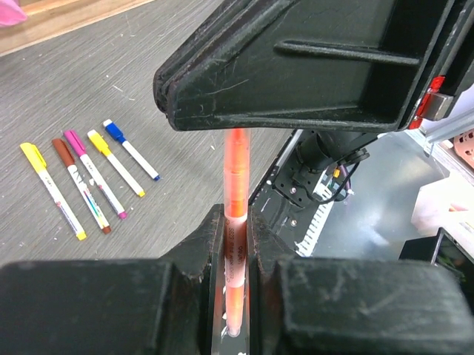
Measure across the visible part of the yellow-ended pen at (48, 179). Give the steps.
Actual size ≈ 14.0 cm
Endpoints: (25, 143), (85, 237)
Size in pixels = √((85 - 25)² + (237 - 143)²) = 112 px
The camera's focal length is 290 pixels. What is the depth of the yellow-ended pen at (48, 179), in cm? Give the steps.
Depth = focal length · actual size / size in pixels = 290 · 14.0 / 112 = 36.2 cm
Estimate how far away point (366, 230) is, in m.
0.539
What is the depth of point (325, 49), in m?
0.085
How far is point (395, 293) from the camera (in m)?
0.033
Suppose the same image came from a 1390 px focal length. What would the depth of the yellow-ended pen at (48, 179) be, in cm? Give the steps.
Depth = focal length · actual size / size in pixels = 1390 · 14.0 / 112 = 173.8 cm
